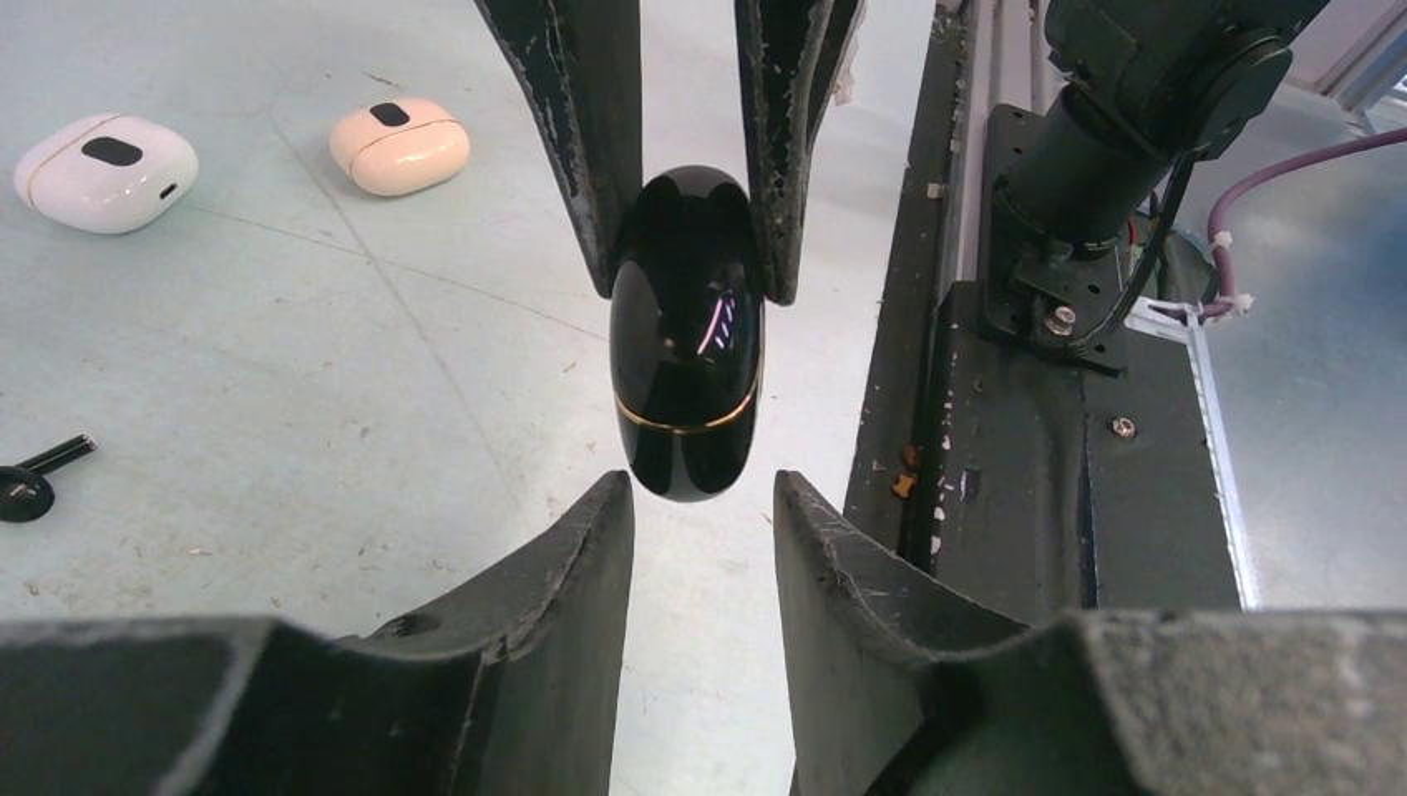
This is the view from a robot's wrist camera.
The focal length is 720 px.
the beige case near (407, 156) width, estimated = 2.1 in.
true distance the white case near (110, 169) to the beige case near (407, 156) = 4.0 in.
